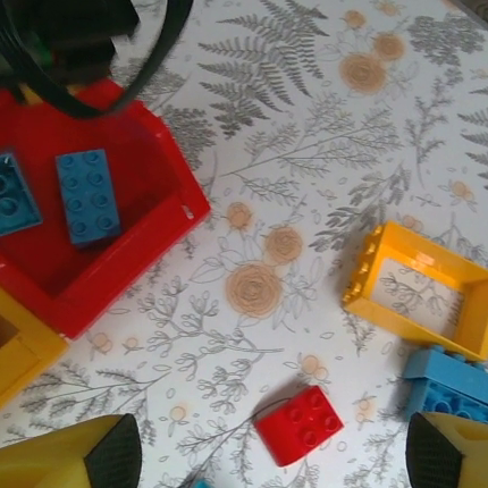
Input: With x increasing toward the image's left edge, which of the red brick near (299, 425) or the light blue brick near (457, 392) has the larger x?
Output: the red brick
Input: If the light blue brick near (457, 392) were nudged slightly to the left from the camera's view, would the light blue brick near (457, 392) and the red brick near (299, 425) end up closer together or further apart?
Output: closer together
